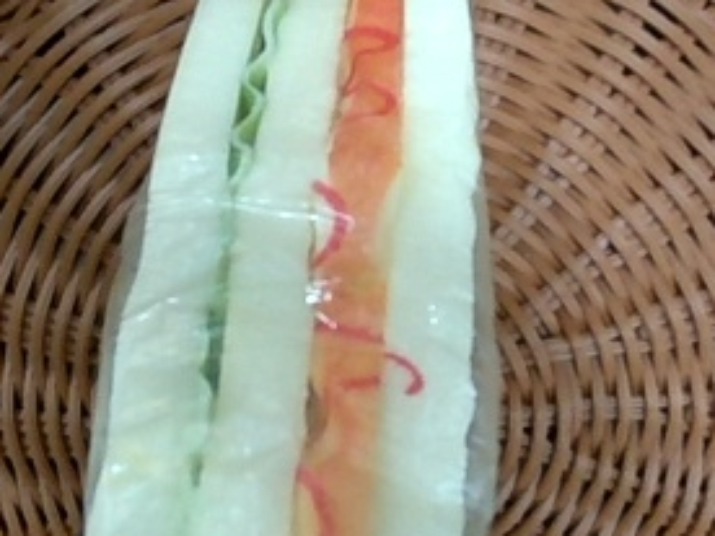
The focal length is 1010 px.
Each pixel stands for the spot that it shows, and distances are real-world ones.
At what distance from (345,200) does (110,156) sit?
8.3 centimetres

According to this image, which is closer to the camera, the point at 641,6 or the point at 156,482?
the point at 156,482

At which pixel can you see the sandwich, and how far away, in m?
(306, 477), 0.125 m

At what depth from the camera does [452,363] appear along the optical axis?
0.440 ft

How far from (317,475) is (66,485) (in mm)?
118

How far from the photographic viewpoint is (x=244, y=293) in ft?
0.450

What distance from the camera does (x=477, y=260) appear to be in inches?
5.77

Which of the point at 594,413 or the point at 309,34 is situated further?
the point at 594,413

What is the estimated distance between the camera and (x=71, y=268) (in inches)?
8.47

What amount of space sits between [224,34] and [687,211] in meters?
0.101

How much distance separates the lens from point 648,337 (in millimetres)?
211

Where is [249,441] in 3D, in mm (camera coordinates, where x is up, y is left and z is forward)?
(-22, 13, 126)

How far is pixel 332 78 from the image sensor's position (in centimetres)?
15.9

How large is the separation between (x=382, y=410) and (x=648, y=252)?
0.099 metres

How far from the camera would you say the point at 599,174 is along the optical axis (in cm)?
20.5

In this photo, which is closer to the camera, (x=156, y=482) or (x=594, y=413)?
(x=156, y=482)

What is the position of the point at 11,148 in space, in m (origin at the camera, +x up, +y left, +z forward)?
(0.025, 0.073, 0.211)

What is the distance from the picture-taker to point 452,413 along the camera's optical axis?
0.131m
